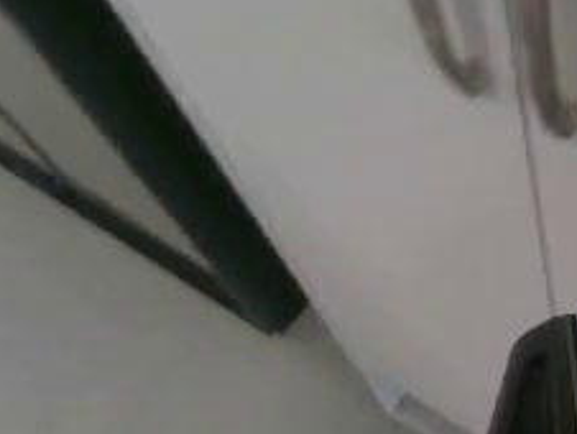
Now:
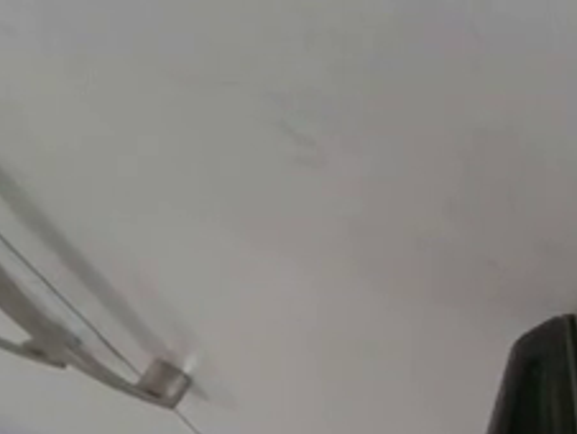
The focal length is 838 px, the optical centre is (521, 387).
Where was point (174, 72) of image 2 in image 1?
out of view
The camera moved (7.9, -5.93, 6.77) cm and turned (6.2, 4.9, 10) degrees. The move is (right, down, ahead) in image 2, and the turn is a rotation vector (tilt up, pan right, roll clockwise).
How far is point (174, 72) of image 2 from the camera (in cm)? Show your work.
Match in image 1: out of view, so can't triangulate
Depth ≈ 14.1 cm
